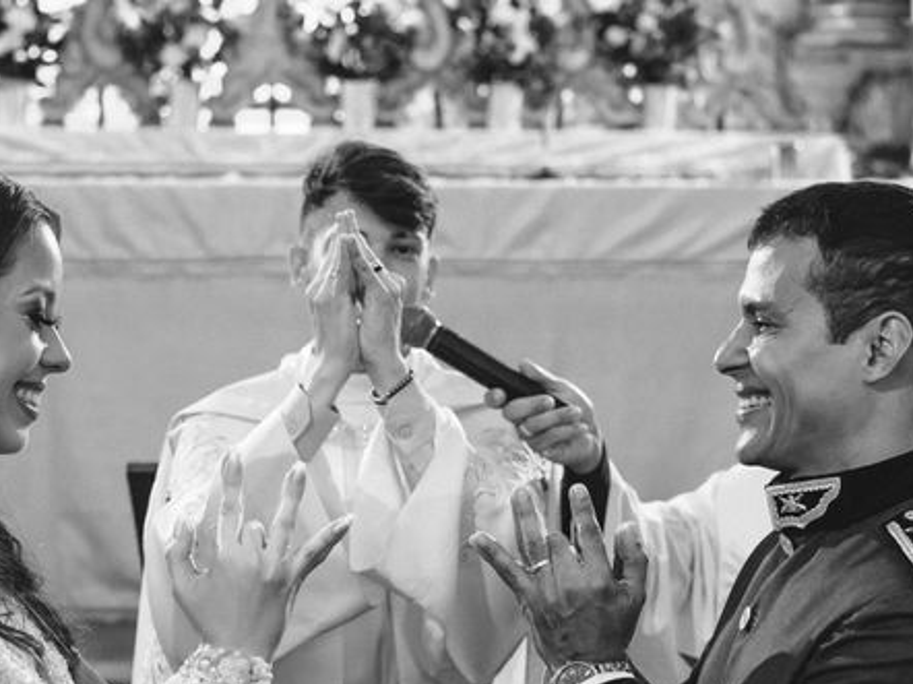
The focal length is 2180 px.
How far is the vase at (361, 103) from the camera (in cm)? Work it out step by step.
Endpoints: (358, 79), (358, 133)
Actual size: about 18.8 cm
Apparent size = 133 - 79 = 54 px
Depth = focal length * actual size / apparent size = 2180 * 18.8 / 54 = 759.0 cm
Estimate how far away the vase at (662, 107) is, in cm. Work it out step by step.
Endpoints: (661, 84), (661, 130)
Actual size: about 16.3 cm
Apparent size = 130 - 84 = 46 px
Depth = focal length * actual size / apparent size = 2180 * 16.3 / 46 = 772.5 cm
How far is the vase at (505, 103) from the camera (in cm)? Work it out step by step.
Endpoints: (505, 82), (505, 130)
Actual size: about 17.1 cm
Apparent size = 130 - 82 = 48 px
Depth = focal length * actual size / apparent size = 2180 * 17.1 / 48 = 776.6 cm
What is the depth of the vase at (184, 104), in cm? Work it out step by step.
Endpoints: (182, 79), (182, 130)
Actual size: about 17.8 cm
Apparent size = 130 - 79 = 51 px
Depth = focal length * actual size / apparent size = 2180 * 17.8 / 51 = 760.9 cm
